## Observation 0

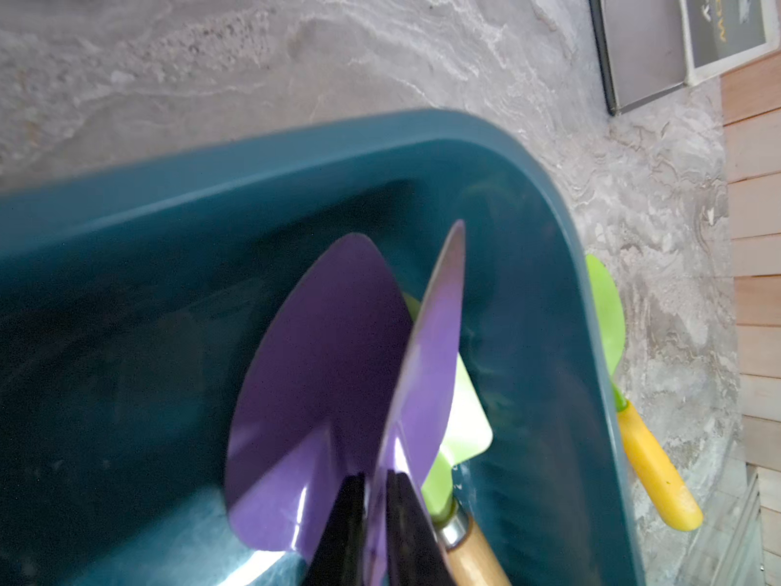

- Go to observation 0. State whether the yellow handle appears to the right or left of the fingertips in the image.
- Right
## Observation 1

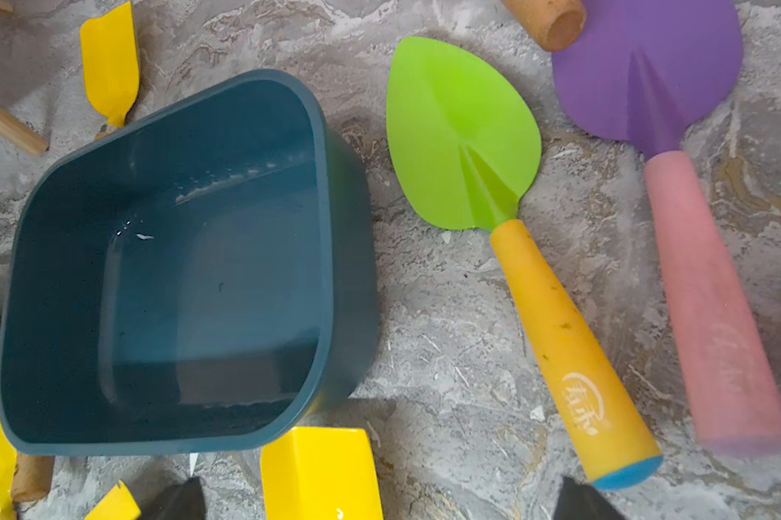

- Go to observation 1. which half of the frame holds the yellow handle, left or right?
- Right
